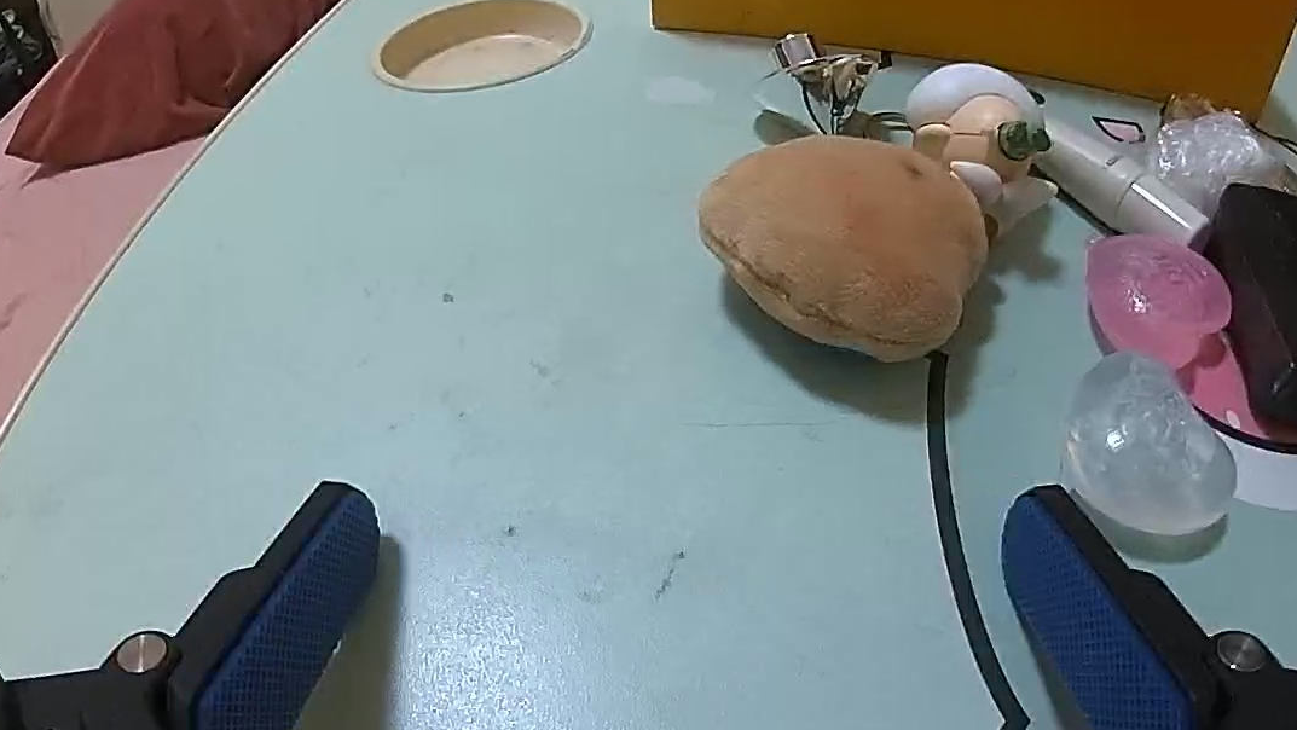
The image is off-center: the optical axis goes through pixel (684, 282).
Identify the plush ball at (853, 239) and give its position relative to the camera as x, y, z in inches, using the axes x right, y down, z forward.
[1.1, -0.3, 4.9]

